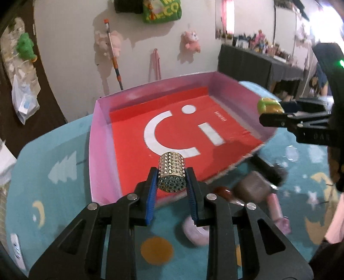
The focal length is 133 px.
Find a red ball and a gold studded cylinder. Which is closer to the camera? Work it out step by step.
Red ball: at (223, 191), depth ≈ 14.7 cm
Gold studded cylinder: at (172, 172), depth ≈ 10.5 cm
Compare the depths: 10.5 < 14.7
Answer: gold studded cylinder
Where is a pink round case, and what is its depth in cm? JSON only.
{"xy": [195, 232], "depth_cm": 11.6}
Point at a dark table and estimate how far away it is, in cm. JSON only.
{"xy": [257, 65], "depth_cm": 85.4}
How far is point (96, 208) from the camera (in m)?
0.061
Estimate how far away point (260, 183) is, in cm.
15.0
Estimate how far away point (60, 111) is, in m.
0.964
